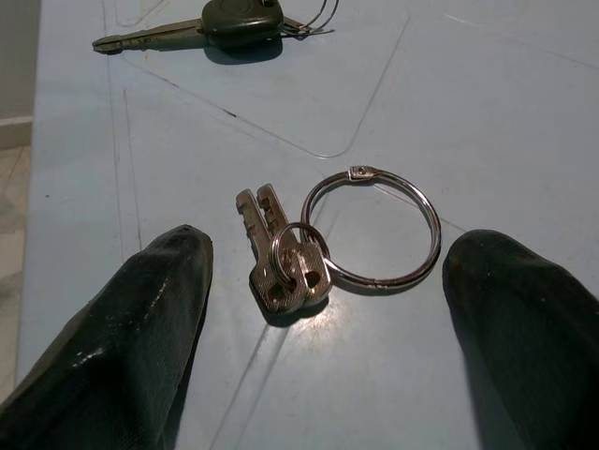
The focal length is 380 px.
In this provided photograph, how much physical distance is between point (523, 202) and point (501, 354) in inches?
2.18

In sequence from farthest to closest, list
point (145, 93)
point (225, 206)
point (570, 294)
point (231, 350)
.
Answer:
point (145, 93) > point (225, 206) > point (231, 350) > point (570, 294)

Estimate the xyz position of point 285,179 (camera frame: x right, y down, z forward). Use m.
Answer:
(-0.004, -0.013, 0.119)

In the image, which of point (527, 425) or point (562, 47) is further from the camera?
point (562, 47)

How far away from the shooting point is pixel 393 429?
0.278ft

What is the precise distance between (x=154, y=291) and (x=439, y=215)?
83 mm

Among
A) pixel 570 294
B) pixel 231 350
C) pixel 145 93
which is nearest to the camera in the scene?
pixel 570 294

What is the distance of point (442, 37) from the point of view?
0.524 ft

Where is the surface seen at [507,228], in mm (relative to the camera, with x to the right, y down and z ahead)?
(62, 2, 111)

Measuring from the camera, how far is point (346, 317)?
9.6cm

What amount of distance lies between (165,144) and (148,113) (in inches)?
0.62

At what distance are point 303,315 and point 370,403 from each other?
0.025 m

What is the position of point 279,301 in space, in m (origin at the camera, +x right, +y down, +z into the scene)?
(-0.004, 0.020, 0.092)

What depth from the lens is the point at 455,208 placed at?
0.375 feet

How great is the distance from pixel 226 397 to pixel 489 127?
11.9cm

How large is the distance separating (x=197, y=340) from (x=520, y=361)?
70 millimetres

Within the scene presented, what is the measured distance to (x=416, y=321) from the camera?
96 mm

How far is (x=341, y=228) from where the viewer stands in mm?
113

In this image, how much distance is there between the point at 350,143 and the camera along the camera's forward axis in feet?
0.414

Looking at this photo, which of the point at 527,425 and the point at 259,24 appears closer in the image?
the point at 527,425

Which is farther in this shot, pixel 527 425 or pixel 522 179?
pixel 522 179

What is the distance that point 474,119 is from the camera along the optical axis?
13.4 centimetres

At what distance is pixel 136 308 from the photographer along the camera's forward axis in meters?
0.063
